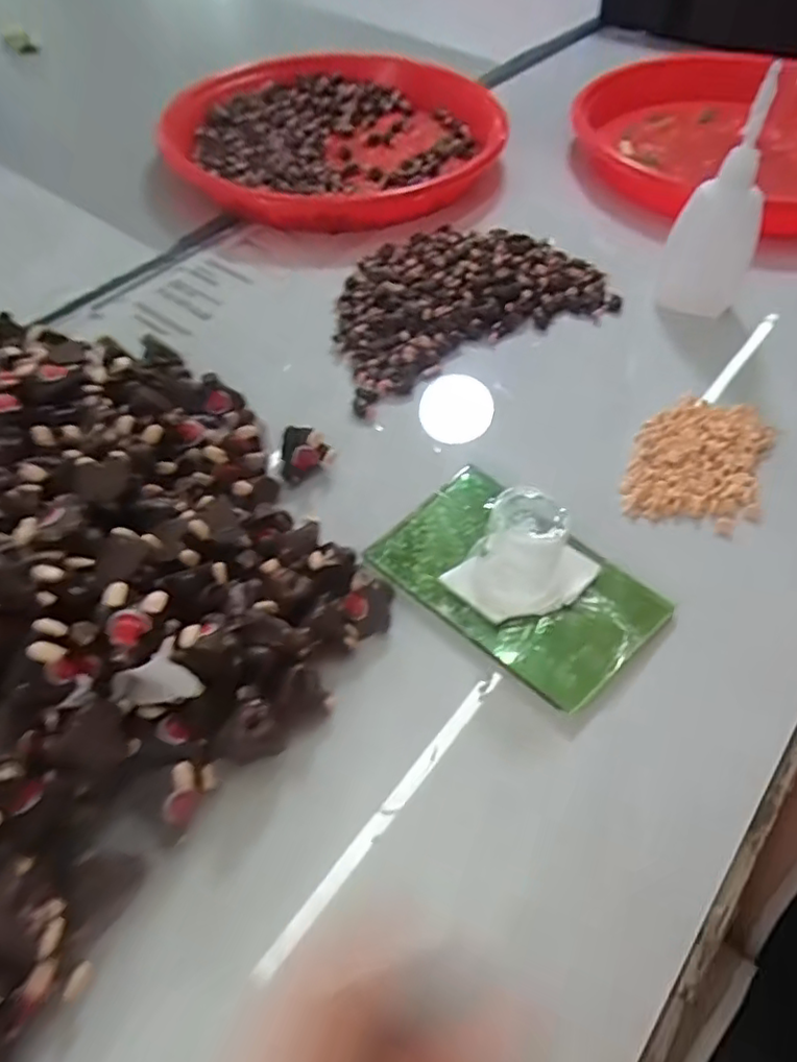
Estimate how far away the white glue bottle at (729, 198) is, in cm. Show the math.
Edge pixels: (778, 60), (684, 314)
True span ≈ 14.0 cm
Span in pixels = √((778 - 684)² + (314 - 60)²) = 271 px
Focal length ≈ 660 px
Distance = focal length × true span / span in pixels = 660 × 14.0 / 271 = 34.1 cm
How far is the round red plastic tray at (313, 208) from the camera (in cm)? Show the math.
Edge pixels: (157, 142), (508, 142)
True span ≈ 25.0 cm
Span in pixels = 508 - 157 = 351 px
Distance = focal length × true span / span in pixels = 660 × 25.0 / 351 = 47.0 cm
